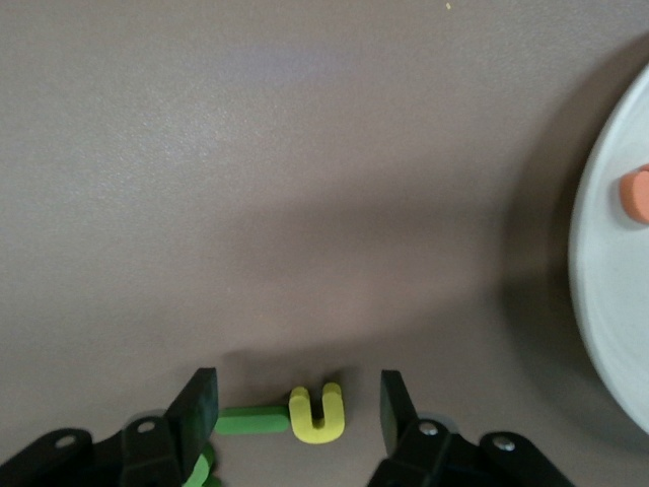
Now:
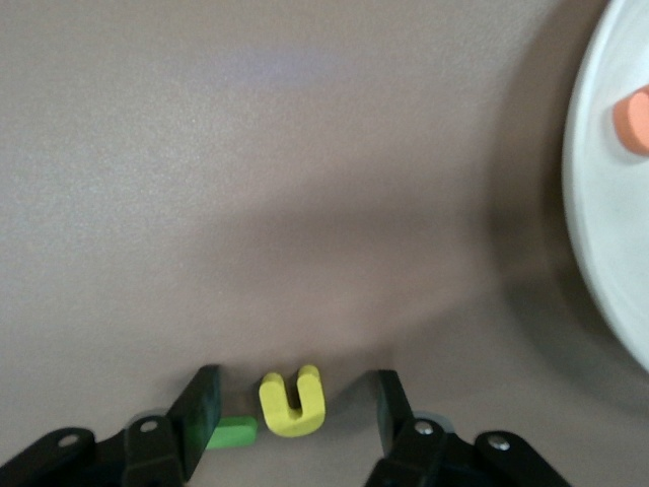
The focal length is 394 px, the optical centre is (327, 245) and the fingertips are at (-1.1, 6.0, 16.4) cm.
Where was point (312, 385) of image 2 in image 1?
[335, 401]
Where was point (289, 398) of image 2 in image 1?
[313, 409]
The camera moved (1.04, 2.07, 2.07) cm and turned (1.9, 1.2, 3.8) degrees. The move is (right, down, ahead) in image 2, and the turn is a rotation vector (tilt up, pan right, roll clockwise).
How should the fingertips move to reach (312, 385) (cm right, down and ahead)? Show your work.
Match in image 1: (335, 401)
Lens distortion: small
Without the rotation = (335, 401) rotated by (-1.9, -1.2, -3.8) degrees = (338, 416)
Disparity in y = 416 - 385 = 31 px
Pixels from centre = 416 - 245 = 171 px
Depth = (focal length · move down - pixels from centre · move ahead) / disparity = (394 · 2.07 - 171 · 2.07) / 31 = (815.58 - 353.97) / 31 = 461.61 / 31 = 14.9 cm
Right of the camera = (x - centre x) · depth / focal length = (312 - 327) · 14.9 / 394 = -0.6 cm
Down from the camera = (y - centre y) · depth / focal length = (385 - 245) · 14.9 / 394 = 5.3 cm
From the fingertips = (right, down, depth) - fingertips = (-0.6, 5.3, 14.9) - (-1.1, 6.0, 16.4) = (0.5, -0.7, -1.5) cm
Would the fingertips close on that exact spot? yes
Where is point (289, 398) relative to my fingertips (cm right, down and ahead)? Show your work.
Match in image 1: (313, 409)
Lens distortion: small
Without the rotation = (313, 409) rotated by (-1.9, -1.2, -3.8) degrees = (316, 426)
Disparity in y = 426 - 398 = 28 px
Pixels from centre = 426 - 245 = 181 px
Depth = (focal length · move down - pixels from centre · move ahead) / disparity = (394 · 2.07 - 181 · 2.07) / 28 = (815.58 - 374.67) / 28 = 440.91 / 28 = 15.7 cm
Right of the camera = (x - centre x) · depth / focal length = (289 - 327) · 15.7 / 394 = -1.5 cm
Down from the camera = (y - centre y) · depth / focal length = (398 - 245) · 15.7 / 394 = 6.1 cm
From the fingertips = (right, down, depth) - fingertips = (-1.5, 6.1, 15.7) - (-1.1, 6.0, 16.4) = (-0.4, 0.1, -0.7) cm
Would the fingertips close on that exact spot? yes
